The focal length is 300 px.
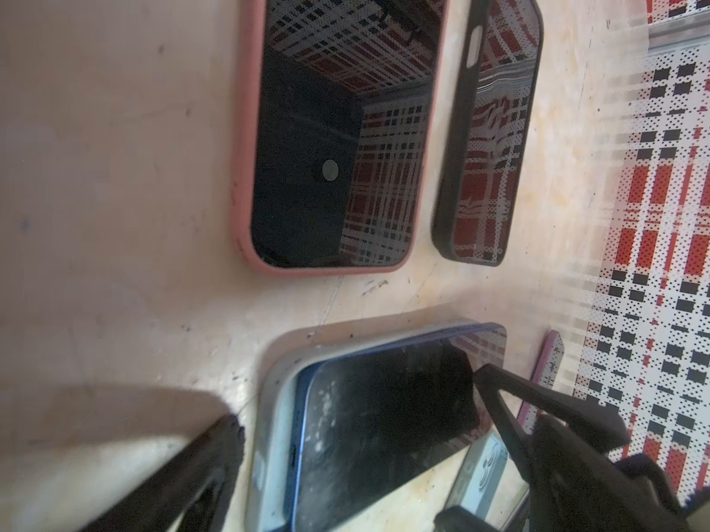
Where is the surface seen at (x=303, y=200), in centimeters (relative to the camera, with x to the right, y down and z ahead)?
(-1.5, -1.9, 9.3)

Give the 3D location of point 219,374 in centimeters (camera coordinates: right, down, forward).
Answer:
(-4.0, 3.1, 9.6)

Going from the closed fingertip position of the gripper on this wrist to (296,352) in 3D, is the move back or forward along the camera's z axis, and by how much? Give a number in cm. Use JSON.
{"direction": "forward", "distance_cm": 1.8}

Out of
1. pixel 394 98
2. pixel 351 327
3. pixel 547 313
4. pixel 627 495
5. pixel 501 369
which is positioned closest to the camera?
pixel 627 495

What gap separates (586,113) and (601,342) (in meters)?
0.478

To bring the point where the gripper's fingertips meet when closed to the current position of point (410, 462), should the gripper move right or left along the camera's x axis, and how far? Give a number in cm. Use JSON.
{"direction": "right", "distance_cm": 1.9}

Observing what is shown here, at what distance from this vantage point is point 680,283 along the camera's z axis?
1.577 feet

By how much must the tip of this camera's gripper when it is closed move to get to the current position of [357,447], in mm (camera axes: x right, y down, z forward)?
(-8, 19, 30)

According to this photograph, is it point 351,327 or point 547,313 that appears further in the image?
point 547,313

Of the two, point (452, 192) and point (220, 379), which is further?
point (452, 192)

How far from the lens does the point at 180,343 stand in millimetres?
88

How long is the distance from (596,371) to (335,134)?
2.414 ft

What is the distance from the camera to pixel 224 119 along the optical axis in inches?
3.30

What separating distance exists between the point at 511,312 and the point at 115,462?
258mm

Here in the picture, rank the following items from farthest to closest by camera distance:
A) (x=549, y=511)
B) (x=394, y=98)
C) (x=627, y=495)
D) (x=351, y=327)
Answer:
(x=351, y=327), (x=394, y=98), (x=549, y=511), (x=627, y=495)

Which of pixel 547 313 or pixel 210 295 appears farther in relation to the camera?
pixel 547 313

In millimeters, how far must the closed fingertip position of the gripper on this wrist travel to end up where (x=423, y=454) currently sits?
79

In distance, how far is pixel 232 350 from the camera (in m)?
0.097

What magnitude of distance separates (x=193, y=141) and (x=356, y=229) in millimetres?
53

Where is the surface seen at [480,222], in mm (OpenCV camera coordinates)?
(72, -23, 163)

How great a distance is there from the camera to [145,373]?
0.276 ft

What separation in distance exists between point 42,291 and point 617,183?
0.696 meters

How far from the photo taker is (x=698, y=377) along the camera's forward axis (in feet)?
1.510

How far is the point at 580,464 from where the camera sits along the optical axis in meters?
0.068

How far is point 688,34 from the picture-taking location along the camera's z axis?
465 mm

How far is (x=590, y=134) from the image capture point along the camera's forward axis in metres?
0.322

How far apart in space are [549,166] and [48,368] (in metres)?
0.317
